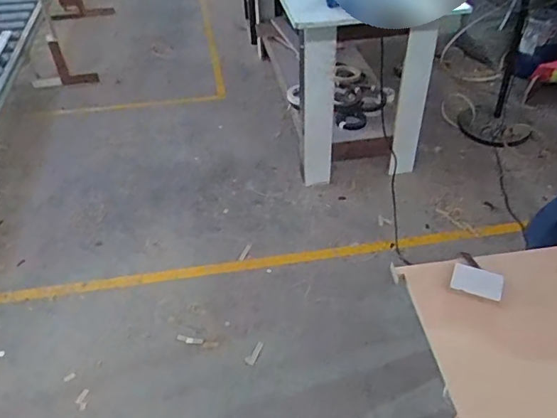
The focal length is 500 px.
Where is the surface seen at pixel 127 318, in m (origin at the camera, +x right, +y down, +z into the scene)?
(-0.566, 0.412, 1.908)

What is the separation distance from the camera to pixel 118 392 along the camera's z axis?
1699mm

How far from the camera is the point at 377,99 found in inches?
93.70

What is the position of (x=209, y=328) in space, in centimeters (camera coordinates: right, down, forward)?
(-25.7, 44.9, 190.2)

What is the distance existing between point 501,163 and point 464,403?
1.764 meters

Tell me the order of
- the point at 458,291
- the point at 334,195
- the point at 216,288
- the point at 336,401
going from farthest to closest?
the point at 334,195
the point at 216,288
the point at 336,401
the point at 458,291

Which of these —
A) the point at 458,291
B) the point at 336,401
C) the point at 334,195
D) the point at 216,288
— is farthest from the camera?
the point at 334,195

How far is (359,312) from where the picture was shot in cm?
188.0

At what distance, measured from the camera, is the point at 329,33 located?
191.0 cm

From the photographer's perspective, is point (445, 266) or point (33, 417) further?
point (33, 417)

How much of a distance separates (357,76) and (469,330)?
1.790 meters

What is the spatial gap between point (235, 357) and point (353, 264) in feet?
2.016

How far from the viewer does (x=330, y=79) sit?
216.6cm

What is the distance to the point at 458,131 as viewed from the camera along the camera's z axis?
8.098ft

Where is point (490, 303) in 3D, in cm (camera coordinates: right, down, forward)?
(38.9, 17.3, 90.4)

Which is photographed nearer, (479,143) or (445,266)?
(445,266)

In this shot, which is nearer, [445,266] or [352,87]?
[445,266]

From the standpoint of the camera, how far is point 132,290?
2035 mm

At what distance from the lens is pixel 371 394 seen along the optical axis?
65.30 inches

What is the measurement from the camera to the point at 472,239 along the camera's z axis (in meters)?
2.067

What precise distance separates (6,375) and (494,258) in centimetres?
168.3

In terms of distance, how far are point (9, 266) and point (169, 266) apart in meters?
0.668

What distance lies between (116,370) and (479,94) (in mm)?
2140
